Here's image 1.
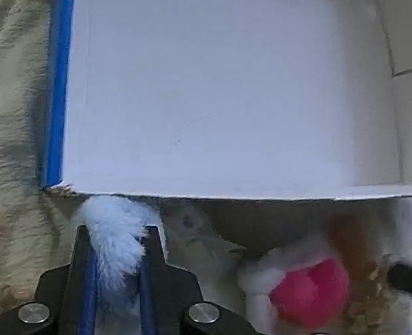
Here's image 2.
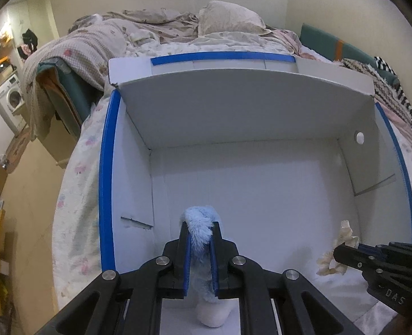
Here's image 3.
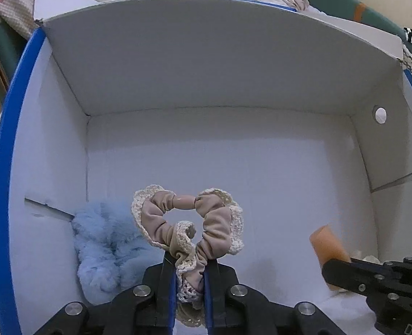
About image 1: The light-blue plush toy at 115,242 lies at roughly 0.110 metres from the camera.
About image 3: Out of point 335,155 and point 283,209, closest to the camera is point 283,209.
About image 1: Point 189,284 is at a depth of 0.095 metres.
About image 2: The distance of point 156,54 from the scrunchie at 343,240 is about 0.887 metres.
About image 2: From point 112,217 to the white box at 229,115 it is 0.157 metres.
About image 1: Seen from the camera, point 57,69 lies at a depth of 0.130 metres.
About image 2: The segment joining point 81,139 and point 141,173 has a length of 0.230 metres.
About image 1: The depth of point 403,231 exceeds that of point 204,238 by 0.118 metres.
